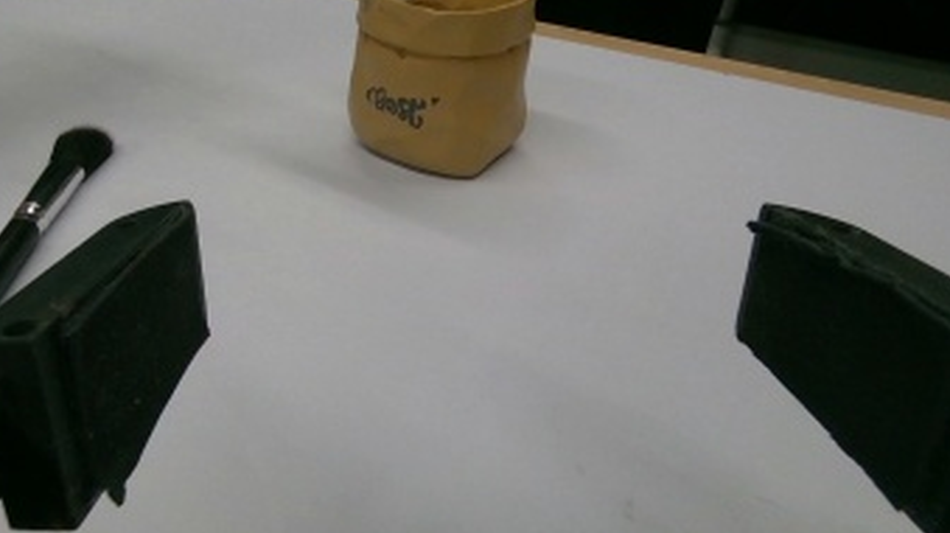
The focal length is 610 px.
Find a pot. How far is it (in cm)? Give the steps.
Location: (441, 91)
Endpoints: (354, 62), (522, 78)
Apparent span = √((522 - 354)² + (78 - 62)²) = 169 px
True span ≈ 7.6 cm
Depth = focal length · true span / apparent span = 610 · 7.6 / 169 = 27.4 cm
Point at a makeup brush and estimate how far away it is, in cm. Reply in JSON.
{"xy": [12, 239], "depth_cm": 22.1}
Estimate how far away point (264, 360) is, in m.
0.189
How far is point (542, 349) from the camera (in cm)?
19.5
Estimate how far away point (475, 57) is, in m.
0.250
